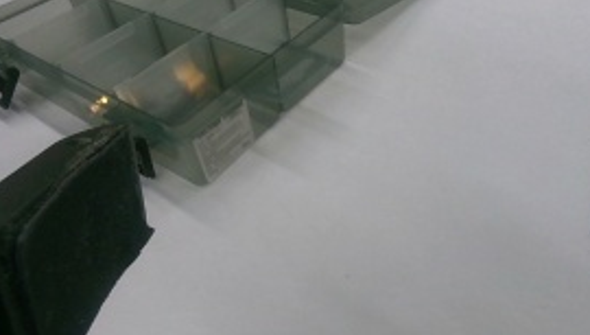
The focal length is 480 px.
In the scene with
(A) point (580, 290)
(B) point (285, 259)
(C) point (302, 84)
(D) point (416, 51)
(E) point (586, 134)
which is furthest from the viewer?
(D) point (416, 51)

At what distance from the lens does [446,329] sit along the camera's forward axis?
0.166m

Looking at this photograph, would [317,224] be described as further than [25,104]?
No

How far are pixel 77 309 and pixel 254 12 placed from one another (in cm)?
23.8

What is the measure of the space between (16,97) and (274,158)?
0.182 meters

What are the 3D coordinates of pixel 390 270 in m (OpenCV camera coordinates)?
(0.038, 0.040, 0.187)

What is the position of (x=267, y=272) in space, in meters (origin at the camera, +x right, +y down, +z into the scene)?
(-0.011, 0.043, 0.197)

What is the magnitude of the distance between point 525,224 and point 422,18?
181 mm

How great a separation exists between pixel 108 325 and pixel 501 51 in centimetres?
25.4

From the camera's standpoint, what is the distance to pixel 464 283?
0.177 metres

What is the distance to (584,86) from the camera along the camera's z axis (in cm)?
24.5

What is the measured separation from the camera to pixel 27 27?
324 mm

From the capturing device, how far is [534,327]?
0.528 feet

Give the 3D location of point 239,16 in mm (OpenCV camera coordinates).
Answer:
(-32, -87, 274)

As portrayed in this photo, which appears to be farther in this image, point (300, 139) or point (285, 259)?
point (300, 139)

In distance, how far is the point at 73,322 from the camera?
7.2 cm

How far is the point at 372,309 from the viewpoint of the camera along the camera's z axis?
0.581 feet

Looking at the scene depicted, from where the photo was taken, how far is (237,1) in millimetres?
328

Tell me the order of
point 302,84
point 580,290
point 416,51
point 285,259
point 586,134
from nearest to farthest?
1. point 580,290
2. point 285,259
3. point 586,134
4. point 302,84
5. point 416,51

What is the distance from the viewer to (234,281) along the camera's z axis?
7.74 inches

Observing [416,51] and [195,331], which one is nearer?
[195,331]

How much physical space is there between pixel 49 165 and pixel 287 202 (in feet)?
0.500

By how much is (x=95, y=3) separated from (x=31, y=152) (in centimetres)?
10.2
